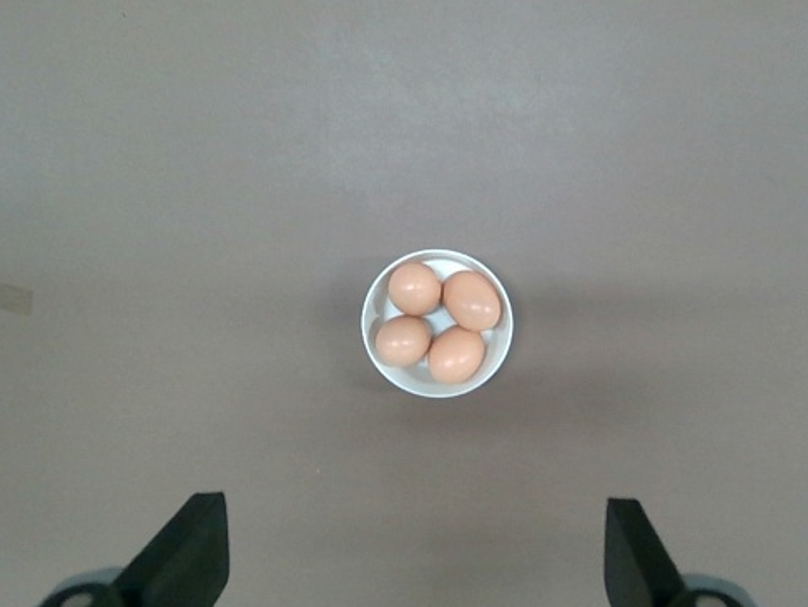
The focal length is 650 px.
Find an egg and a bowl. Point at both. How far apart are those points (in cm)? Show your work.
Egg: at (472, 303), depth ≈ 50.4 cm
Bowl: at (414, 378), depth ≈ 52.3 cm
Difference across the image ≈ 7.7 cm
Depth difference = 52.3 - 50.4 = 1.9 cm
Straight-line distance = sqrt(difference across the image^2 + depth difference^2) = sqrt(7.7^2 + 1.9^2) = 7.9 cm
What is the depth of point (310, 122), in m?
0.531
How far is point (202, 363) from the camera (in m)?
0.561
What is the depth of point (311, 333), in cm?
55.6
